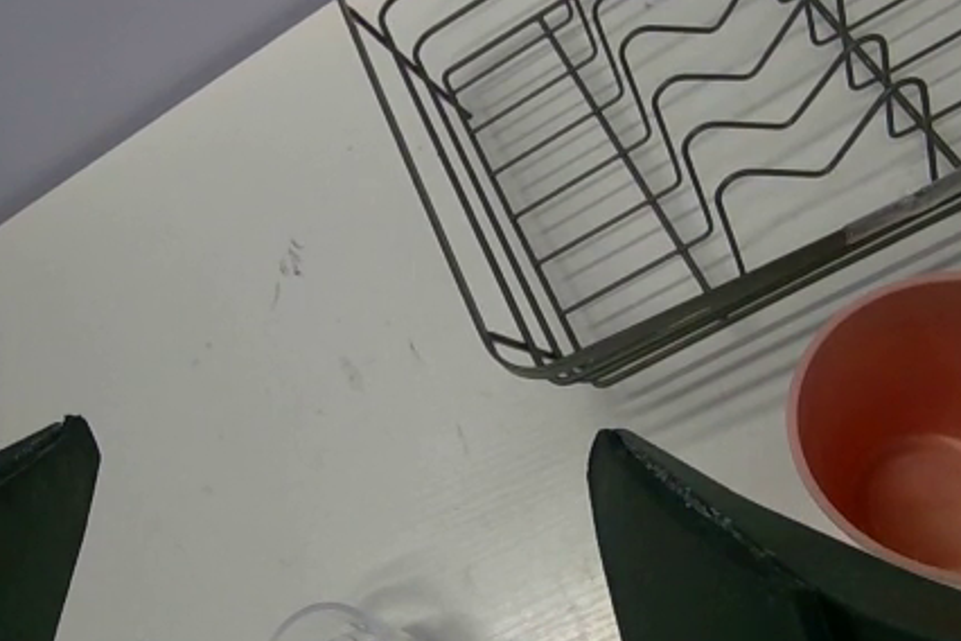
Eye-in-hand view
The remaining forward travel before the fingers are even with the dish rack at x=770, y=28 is 32.2 centimeters.
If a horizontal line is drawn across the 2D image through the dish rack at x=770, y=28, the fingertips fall below it.
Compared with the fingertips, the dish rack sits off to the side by 20.1 centimeters right.
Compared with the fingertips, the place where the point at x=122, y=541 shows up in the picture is lower.
